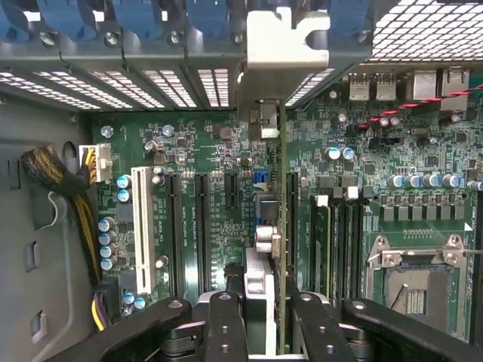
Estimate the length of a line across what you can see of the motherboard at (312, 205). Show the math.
Actual size ≈ 27.3 cm
Edges: (97, 191), (475, 217)
Apparent size = √((475 − 97)² + (217 − 191)²) = 379 px
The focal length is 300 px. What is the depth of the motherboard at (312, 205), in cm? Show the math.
Depth = focal length × actual size / apparent size = 300 × 27.3 / 379 = 21.6 cm
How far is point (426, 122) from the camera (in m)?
0.209
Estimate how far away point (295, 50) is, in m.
0.088
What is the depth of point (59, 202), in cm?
16.3
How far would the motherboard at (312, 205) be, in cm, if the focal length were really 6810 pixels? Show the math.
Depth = focal length × actual size / apparent size = 6810 × 27.3 / 379 = 490.5 cm
